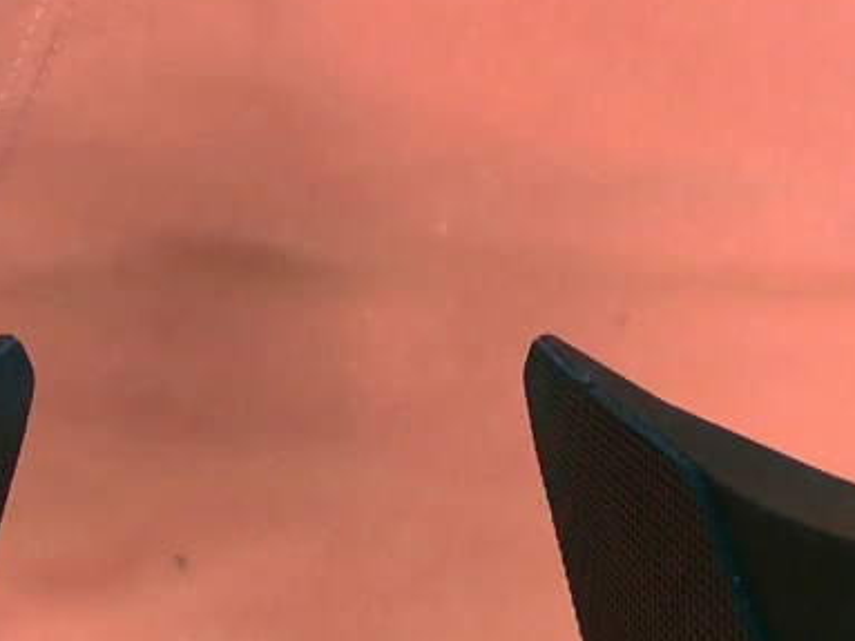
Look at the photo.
Only counting the approach direction, the orange cloth @ [416, 36] is forward of the fingertip plane by 8.7 centimetres.
In the left-right direction, the orange cloth @ [416, 36] is displaced from the claw by 3.1 centimetres right.
